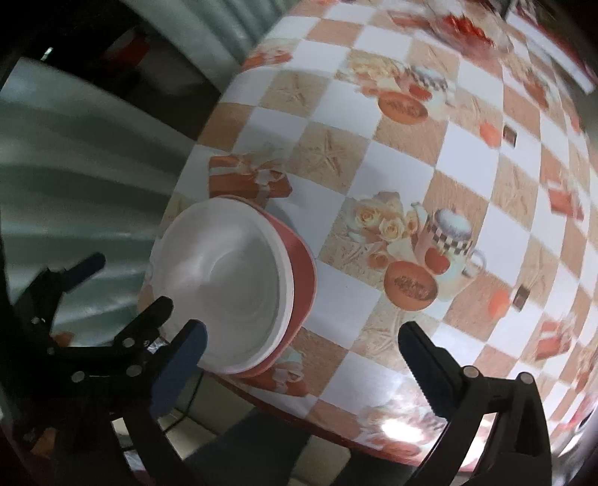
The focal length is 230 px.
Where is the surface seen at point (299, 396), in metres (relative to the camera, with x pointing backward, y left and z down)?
(-0.196, 0.002, 0.143)

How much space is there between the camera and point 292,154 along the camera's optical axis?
0.631ft

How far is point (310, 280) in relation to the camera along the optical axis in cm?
15.6

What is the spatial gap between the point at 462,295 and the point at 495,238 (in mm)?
61

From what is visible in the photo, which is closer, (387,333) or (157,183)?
(387,333)

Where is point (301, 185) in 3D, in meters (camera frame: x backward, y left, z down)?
(-0.191, 0.001, -0.056)

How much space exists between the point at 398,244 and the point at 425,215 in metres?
0.034

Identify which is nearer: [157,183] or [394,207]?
[394,207]

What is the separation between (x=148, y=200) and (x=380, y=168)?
535 mm

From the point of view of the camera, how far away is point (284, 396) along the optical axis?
0.654 ft

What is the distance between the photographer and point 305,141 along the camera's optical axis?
0.622 feet

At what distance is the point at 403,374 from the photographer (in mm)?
173

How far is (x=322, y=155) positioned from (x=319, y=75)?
3.79 inches

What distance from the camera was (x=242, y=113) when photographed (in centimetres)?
20.4

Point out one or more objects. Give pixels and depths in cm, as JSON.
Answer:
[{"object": "table", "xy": [411, 168], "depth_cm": 16.9}, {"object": "red plate", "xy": [303, 277], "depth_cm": 15.4}]

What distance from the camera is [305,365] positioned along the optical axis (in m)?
0.193

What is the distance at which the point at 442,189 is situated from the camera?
16.3 cm
